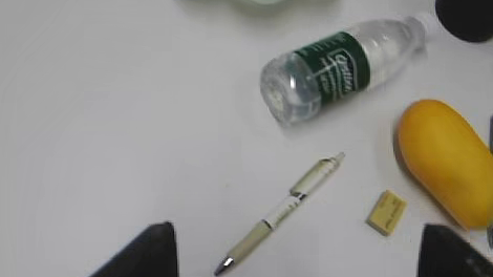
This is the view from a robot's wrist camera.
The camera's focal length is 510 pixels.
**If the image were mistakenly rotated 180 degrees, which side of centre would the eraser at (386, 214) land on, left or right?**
left

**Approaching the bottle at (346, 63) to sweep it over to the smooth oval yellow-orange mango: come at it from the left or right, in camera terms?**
left

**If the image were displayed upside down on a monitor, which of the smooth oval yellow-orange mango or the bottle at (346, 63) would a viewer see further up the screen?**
the smooth oval yellow-orange mango

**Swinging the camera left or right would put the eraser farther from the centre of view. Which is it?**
left

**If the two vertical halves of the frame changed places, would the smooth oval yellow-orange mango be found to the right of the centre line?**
no

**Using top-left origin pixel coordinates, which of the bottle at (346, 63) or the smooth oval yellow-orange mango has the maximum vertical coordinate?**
the smooth oval yellow-orange mango

